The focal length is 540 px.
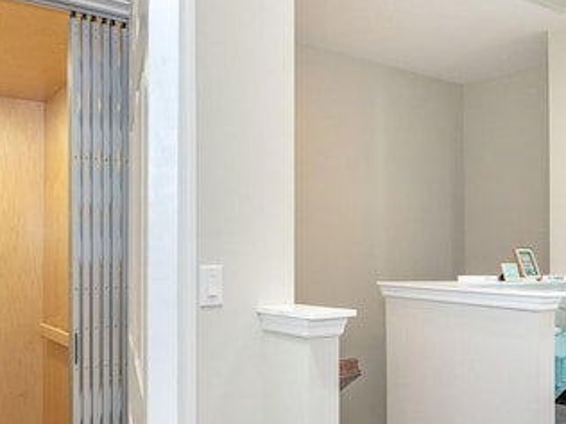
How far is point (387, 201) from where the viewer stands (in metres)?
4.27

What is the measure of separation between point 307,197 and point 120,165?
2134 millimetres

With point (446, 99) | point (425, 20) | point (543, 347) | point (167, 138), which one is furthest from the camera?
point (446, 99)

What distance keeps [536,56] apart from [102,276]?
363 centimetres

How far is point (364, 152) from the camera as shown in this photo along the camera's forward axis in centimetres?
415

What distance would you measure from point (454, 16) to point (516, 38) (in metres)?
0.62

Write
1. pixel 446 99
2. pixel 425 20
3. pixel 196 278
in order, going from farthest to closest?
pixel 446 99
pixel 425 20
pixel 196 278

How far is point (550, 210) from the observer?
3710 millimetres

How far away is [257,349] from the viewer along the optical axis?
5.48 feet

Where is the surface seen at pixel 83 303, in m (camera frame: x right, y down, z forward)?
(-0.67, 0.31, 1.72)

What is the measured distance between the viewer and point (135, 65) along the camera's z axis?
122cm

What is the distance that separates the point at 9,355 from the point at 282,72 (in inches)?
93.9

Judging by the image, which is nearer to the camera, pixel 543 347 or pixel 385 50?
pixel 543 347

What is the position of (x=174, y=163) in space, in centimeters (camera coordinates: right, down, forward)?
(-15, -7, 72)

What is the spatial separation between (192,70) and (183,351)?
2.63 ft

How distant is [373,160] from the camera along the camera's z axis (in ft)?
13.8

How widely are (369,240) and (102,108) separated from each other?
2.73 meters

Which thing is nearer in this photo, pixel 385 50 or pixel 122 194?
pixel 122 194

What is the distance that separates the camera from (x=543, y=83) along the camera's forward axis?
437 centimetres

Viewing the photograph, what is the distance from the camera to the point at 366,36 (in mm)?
3771

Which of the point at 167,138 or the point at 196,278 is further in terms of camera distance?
the point at 196,278

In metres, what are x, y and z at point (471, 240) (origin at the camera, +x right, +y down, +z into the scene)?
(1.54, 0.25, 4.75)

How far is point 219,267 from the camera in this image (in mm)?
1596
